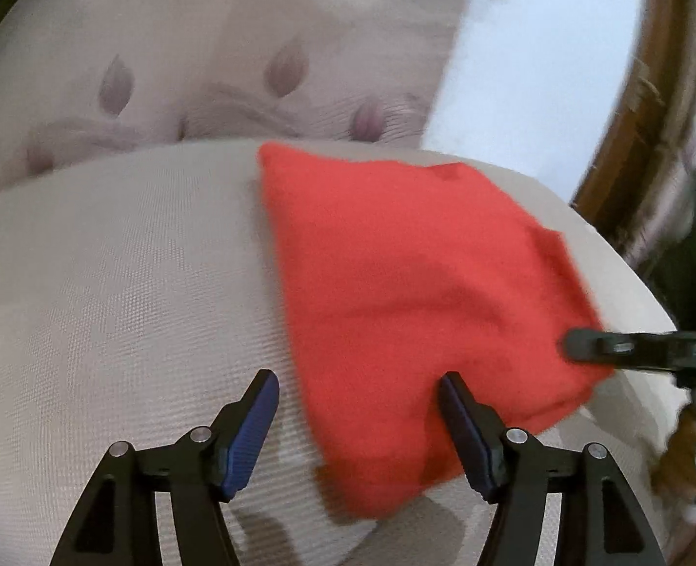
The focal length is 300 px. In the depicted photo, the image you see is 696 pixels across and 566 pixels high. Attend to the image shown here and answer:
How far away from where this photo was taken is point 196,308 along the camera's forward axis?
0.493 ft

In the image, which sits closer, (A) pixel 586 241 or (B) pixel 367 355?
(B) pixel 367 355

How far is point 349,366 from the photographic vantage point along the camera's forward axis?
4.61 inches

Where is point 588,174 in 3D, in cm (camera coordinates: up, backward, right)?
(31.7, -59.8, 67.2)

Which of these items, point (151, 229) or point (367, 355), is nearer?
point (367, 355)

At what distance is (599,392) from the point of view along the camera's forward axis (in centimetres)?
15.8

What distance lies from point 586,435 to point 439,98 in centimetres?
47.7

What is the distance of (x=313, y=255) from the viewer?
14.8cm

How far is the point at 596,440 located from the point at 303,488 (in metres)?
0.19

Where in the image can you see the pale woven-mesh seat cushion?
(112,308)

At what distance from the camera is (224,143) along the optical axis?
1.095 ft

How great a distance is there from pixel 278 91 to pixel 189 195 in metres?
0.20

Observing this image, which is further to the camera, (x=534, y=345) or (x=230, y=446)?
(x=534, y=345)

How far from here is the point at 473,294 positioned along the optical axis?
143 mm

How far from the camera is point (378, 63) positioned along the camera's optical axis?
1.088ft

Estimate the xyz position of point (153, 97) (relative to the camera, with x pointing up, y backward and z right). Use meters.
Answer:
(0.248, -0.277, -0.258)

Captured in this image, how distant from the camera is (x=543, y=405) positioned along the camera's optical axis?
12.1cm

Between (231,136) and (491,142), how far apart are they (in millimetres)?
454
